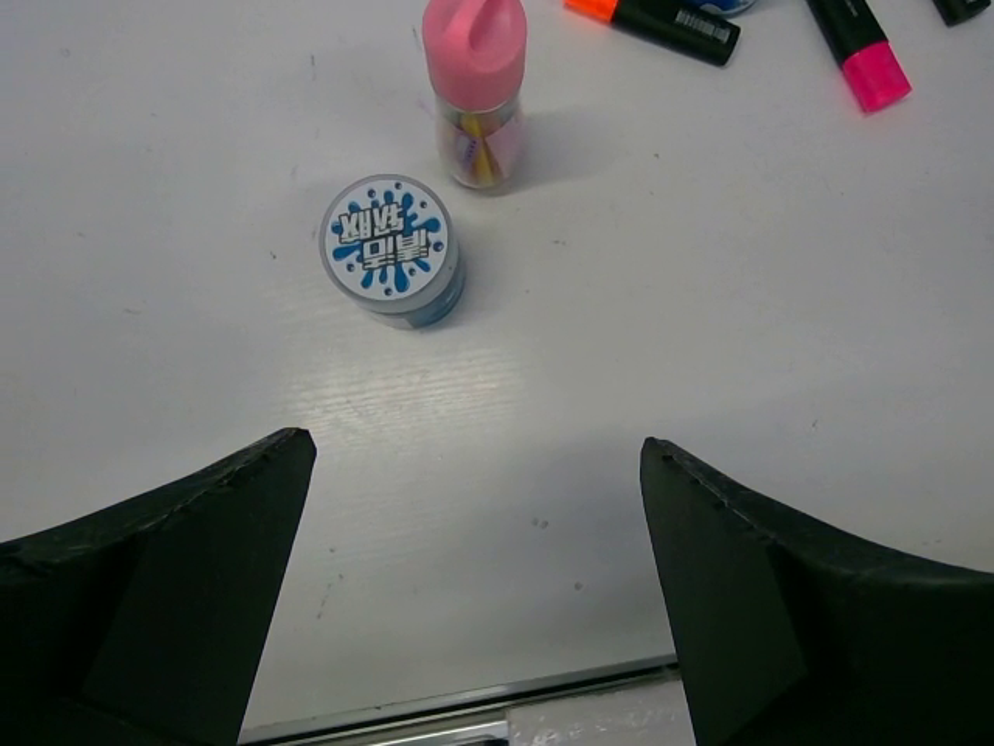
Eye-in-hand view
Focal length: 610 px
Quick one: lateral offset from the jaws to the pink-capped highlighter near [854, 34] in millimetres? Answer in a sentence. It comes to 208 mm to the right.
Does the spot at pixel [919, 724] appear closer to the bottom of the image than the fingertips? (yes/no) Yes.
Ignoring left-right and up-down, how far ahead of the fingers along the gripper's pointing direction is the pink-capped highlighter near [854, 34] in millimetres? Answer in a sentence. It's 290 mm.
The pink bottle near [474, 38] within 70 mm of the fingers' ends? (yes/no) No.
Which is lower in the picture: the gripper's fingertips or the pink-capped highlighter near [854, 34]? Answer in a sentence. The gripper's fingertips are lower in the picture.
